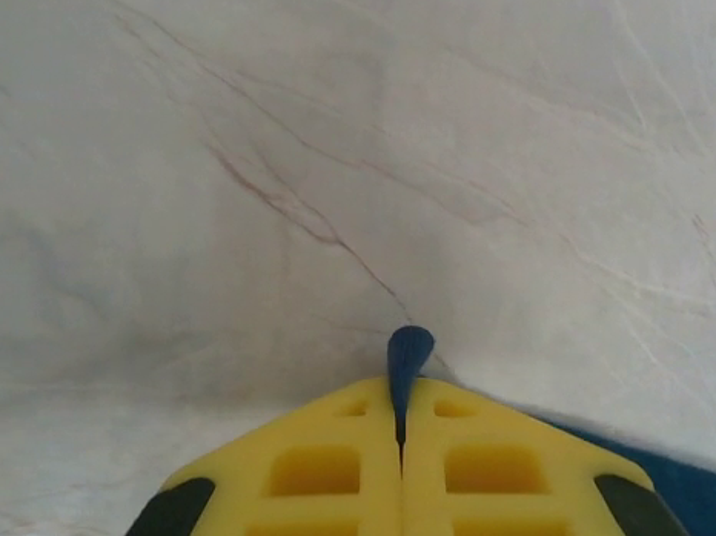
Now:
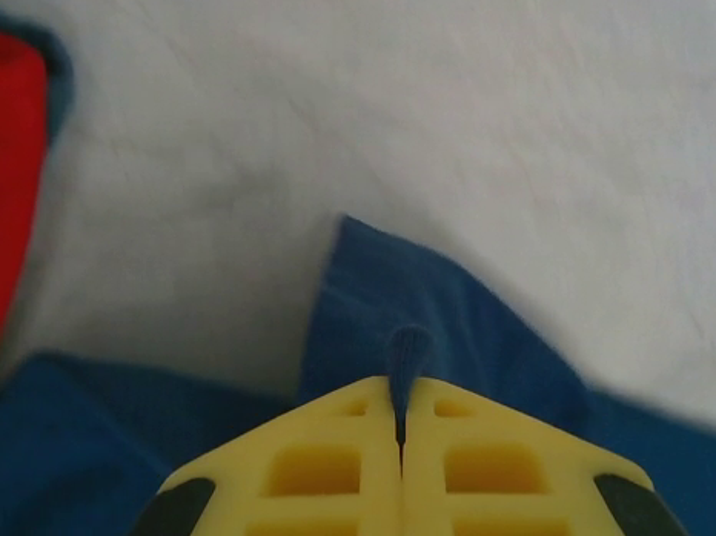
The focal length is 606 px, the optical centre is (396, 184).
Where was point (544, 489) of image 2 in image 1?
on the gripper
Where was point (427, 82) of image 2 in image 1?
[551, 113]
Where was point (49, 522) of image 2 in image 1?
out of view
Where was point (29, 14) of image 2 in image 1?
out of view
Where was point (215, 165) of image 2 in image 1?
[45, 309]
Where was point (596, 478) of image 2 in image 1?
on the gripper
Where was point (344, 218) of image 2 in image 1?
hidden
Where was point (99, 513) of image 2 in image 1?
out of view
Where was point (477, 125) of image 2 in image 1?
[651, 210]
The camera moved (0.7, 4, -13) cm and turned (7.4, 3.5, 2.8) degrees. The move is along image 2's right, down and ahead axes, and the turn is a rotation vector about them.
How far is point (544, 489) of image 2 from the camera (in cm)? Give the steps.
Match in image 1: it moves with the camera, so can't triangulate
Depth: about 6.4 cm
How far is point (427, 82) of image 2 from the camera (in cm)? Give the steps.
Match in image 1: (551, 113)
Lens distortion: small
Without the rotation = (551, 113) rotated by (-7.4, -3.5, -2.8) degrees = (509, 186)
Disparity in y = 186 - 82 = 104 px
Pixels from centre = 186 - 184 = 2 px
Depth = (focal length * move down - pixels from centre * move ahead) / disparity = (606 * 4 - 2 * (-13)) / 104 = (2424 - (-26)) / 104 = 2450 / 104 = 23.6 cm
